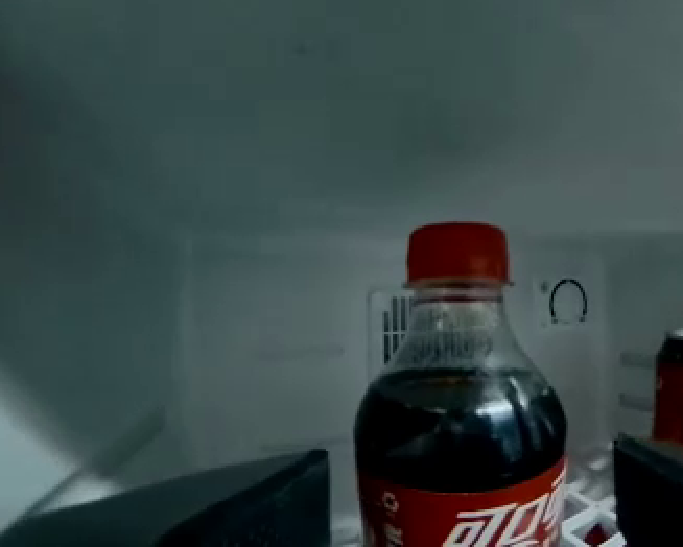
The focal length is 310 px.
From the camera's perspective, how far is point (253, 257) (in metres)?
0.193

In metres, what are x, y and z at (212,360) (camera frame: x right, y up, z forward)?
(-0.076, -0.048, 0.186)

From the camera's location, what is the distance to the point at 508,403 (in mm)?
60

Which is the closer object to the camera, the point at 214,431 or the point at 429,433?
the point at 429,433

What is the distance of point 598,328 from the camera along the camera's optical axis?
21.5cm

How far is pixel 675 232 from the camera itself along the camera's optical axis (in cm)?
13.8

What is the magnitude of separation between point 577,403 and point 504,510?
0.238m

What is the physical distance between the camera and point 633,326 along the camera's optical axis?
7.37 inches

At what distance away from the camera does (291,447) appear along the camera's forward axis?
185 mm

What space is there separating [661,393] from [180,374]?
0.275 metres

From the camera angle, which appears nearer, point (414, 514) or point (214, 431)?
point (414, 514)

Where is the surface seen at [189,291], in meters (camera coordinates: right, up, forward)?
(-0.087, -0.009, 0.186)

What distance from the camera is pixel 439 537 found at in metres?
0.055

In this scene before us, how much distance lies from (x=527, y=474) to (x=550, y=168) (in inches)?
3.91

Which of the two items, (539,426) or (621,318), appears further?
(621,318)

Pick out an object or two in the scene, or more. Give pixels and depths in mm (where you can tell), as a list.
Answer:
- cola bottle (462, 468): 59 mm
- white wire shelf (596, 543)

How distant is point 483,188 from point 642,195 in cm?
7.7

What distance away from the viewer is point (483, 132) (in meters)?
0.077
